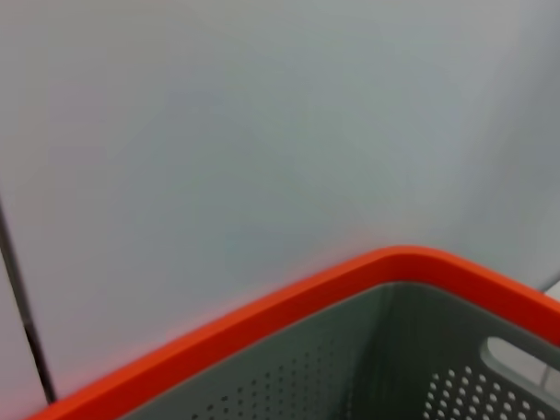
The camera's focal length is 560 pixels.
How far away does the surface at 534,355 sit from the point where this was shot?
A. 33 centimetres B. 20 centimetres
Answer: A
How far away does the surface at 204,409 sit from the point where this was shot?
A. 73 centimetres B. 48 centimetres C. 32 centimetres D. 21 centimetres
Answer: C
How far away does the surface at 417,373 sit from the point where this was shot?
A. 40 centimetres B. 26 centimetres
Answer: A
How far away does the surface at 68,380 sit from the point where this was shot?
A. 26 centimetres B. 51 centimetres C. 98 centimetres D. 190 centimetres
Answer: A
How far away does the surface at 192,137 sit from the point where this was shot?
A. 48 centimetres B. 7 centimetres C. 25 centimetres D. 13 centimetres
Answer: C
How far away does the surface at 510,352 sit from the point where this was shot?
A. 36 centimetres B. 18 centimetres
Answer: A
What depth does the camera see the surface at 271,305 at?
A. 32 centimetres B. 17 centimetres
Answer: A
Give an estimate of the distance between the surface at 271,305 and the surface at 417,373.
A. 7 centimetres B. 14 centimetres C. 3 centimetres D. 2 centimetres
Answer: B
